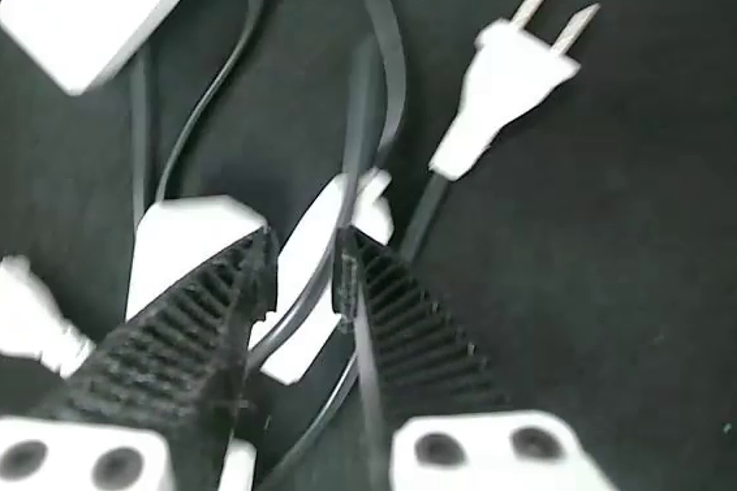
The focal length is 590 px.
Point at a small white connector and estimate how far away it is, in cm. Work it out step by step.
Location: (17, 321)
Opposite edges: (7, 355), (34, 276)
Size in pixels = sqrt((34 - 7)^2 + (355 - 276)^2) = 83 px
True size: about 2.5 cm
Depth = focal length * true size / size in pixels = 590 * 2.5 / 83 = 17.8 cm
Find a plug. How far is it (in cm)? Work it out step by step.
Location: (514, 70)
Opposite edges: (475, 43), (533, 108)
Size in pixels = sqrt((533 - 475)^2 + (108 - 43)^2) = 87 px
True size: about 2.4 cm
Depth = focal length * true size / size in pixels = 590 * 2.4 / 87 = 16.3 cm
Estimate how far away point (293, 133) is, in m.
0.171
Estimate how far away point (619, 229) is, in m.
0.166
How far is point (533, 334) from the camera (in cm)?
17.5
